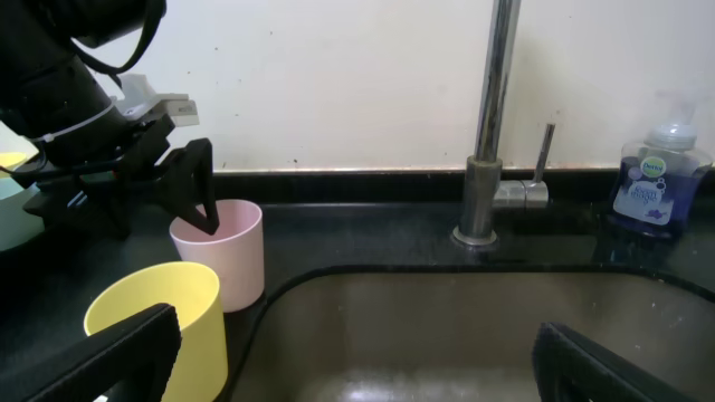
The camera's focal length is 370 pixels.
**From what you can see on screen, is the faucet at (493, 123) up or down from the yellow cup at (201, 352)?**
up

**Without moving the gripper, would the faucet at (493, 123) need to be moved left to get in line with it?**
yes

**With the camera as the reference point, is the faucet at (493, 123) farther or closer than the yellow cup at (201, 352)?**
farther

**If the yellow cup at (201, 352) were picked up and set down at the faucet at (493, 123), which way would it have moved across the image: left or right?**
right

